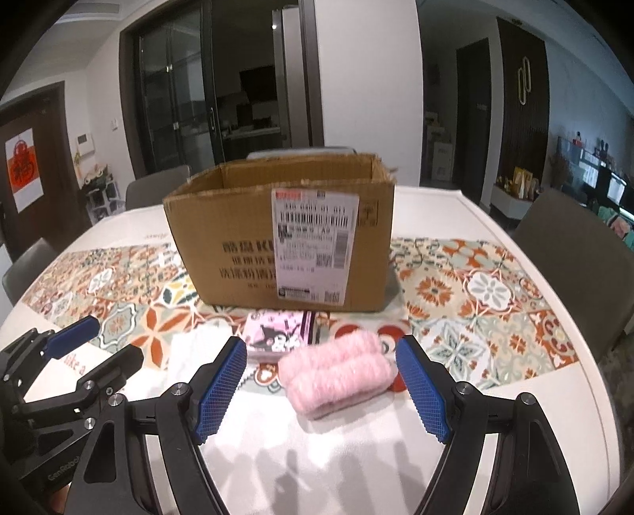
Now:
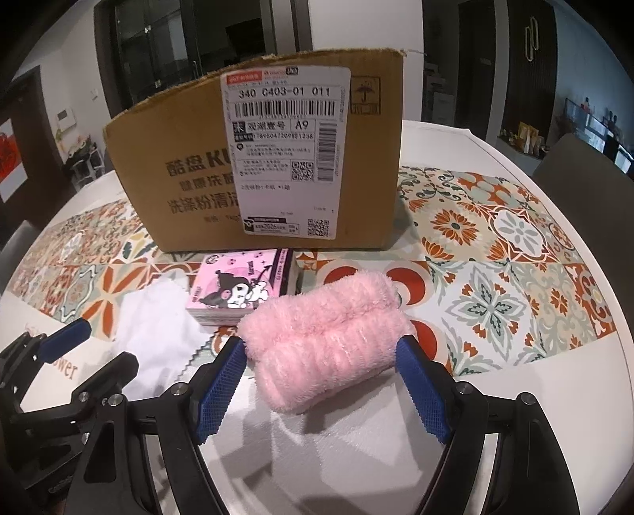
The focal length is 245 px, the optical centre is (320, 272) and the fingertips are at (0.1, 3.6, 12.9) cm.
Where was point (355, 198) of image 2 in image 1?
[358, 279]
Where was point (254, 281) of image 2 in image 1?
[290, 334]
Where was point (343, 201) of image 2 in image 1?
[350, 280]
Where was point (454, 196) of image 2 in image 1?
[437, 264]
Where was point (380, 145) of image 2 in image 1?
[375, 246]
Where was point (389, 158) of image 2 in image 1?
[382, 252]
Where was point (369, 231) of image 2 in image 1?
[366, 300]
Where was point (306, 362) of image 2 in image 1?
[316, 384]
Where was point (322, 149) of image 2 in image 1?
[338, 248]
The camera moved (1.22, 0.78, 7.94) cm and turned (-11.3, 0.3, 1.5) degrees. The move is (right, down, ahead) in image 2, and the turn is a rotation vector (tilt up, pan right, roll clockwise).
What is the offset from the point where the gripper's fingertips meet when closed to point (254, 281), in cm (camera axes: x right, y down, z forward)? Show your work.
Same point in image 1: (290, 334)
Lens distortion: small
Without the rotation = (290, 334) rotated by (11.3, -0.3, -1.5) degrees = (291, 285)
Disparity in x = 291 − 254 = 37 px
Pixels from centre = 291 − 320 = -29 px
Depth = (focal length × move right − pixels from centre × move ahead) / disparity = (245 × 1.22 − (-29) × 7.94) / 37 = (298.9 − (-230.26)) / 37 = 529.16 / 37 = 14.3 cm
Right of the camera = (x − centre x) × depth / focal length = (254 − 320) × 14.3 / 245 = -3.9 cm
Down from the camera = (y − centre y) × depth / focal length = (281 − 272) × 14.3 / 245 = 0.5 cm
From the fingertips = (right, down, depth) − fingertips = (-3.9, 0.5, 14.3) − (0.1, 3.6, 12.9) = (-4.0, -3.1, 1.4) cm
Between the fingers? no
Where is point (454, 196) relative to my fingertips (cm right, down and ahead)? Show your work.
Same point in image 1: (437, 264)
Lens distortion: too large to triangulate
Depth by eye ≈ 25.2 cm
Right of the camera ≈ 16.0 cm
Down from the camera ≈ -9.2 cm
From the fingertips = (right, down, depth) − fingertips = (16.0, -9.2, 25.2) − (0.1, 3.6, 12.9) = (15.9, -12.8, 12.3) cm
Between the fingers? no
